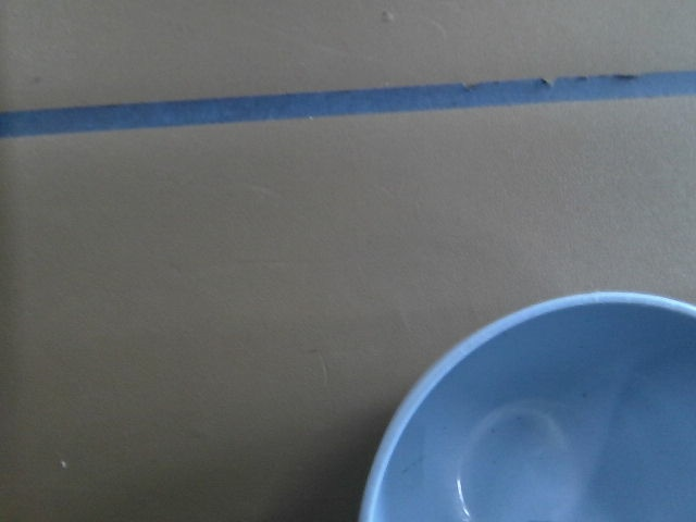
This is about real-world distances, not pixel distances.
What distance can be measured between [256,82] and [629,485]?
0.20m

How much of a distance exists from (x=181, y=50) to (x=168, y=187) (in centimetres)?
5.2

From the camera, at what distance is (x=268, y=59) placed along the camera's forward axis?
0.625ft

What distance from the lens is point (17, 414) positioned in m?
0.18

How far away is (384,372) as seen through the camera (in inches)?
7.32

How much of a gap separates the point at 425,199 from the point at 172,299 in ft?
0.33

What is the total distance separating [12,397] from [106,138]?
9.9 cm

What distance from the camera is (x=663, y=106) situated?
0.645 feet

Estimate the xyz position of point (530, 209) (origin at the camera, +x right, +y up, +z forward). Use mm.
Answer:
(69, 21, 192)

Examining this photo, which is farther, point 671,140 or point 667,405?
point 671,140

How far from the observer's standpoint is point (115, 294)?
18.3 cm

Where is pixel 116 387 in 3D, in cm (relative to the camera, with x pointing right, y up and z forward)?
(-8.3, -4.4, 18.2)

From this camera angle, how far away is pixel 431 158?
0.627ft

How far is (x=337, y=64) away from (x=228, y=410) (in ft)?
0.44

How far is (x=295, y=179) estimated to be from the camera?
0.618 feet

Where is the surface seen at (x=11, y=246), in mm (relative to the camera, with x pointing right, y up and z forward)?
(-122, 6, 183)

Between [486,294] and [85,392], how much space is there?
15.0 cm

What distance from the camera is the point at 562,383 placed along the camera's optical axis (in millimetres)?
179

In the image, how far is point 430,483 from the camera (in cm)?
17.7
